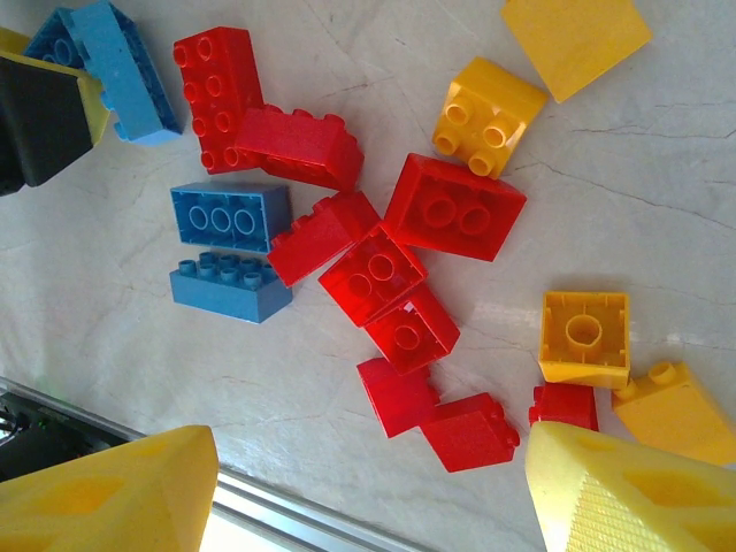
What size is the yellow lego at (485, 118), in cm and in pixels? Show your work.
Actual size ≈ 3.1 cm
Opposite edges: (447, 95), (519, 139)
Apparent size = sqrt((519 - 447)^2 + (139 - 95)^2) = 84 px
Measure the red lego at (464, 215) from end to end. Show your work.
Actual size ≈ 5.1 cm
Opposite edges: (394, 192), (510, 230)
Apparent size = sqrt((510 - 394)^2 + (230 - 192)^2) = 122 px
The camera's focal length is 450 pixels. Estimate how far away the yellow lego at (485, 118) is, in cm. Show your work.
Distance = focal length * actual size / apparent size = 450 * 3.1 / 84 = 16.6 cm
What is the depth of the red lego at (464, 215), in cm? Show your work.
Distance = focal length * actual size / apparent size = 450 * 5.1 / 122 = 18.8 cm
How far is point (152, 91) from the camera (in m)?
0.23
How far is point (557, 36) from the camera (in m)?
0.15
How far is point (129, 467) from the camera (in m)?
0.07
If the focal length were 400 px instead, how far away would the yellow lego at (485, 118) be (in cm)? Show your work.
Distance = focal length * actual size / apparent size = 400 * 3.1 / 84 = 14.8 cm
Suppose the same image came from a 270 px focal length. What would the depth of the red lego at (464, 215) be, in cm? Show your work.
Distance = focal length * actual size / apparent size = 270 * 5.1 / 122 = 11.3 cm
